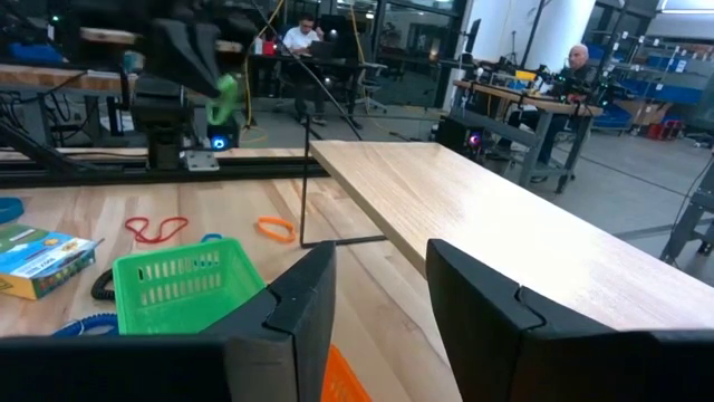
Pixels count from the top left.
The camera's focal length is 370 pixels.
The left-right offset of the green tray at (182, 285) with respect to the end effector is 18.4 cm left.
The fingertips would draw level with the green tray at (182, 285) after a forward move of 21.3 cm.
